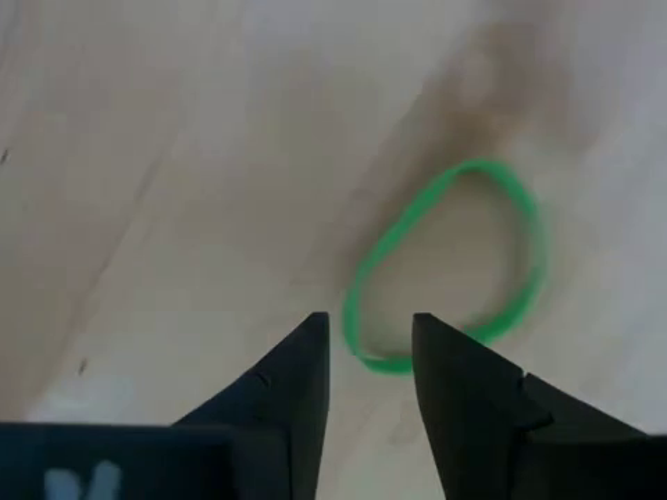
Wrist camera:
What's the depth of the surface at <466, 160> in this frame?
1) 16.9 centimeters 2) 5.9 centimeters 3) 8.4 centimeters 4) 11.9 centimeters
4)
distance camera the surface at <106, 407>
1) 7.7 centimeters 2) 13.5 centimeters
2)
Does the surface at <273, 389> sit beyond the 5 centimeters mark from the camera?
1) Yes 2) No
1)
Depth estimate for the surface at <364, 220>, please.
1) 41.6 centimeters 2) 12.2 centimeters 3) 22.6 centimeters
2)
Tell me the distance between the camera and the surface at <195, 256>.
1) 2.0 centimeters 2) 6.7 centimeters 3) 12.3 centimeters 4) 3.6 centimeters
3)
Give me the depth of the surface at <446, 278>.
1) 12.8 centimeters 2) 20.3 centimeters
1)
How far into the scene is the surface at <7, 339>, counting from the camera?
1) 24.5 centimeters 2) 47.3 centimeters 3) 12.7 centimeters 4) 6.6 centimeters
3)
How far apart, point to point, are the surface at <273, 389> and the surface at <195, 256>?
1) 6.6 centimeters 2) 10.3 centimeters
1)
